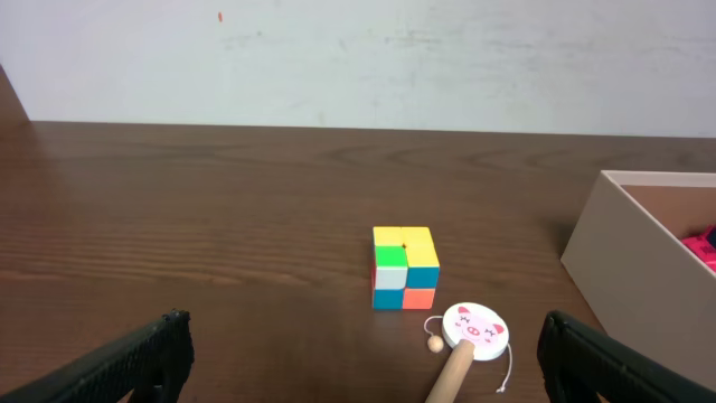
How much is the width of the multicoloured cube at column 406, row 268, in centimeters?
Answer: 5.1 centimeters
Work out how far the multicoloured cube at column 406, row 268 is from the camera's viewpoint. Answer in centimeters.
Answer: 27.9 centimeters
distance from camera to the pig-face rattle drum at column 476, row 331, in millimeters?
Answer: 277 millimeters
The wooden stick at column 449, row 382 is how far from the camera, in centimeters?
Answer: 24.2 centimeters
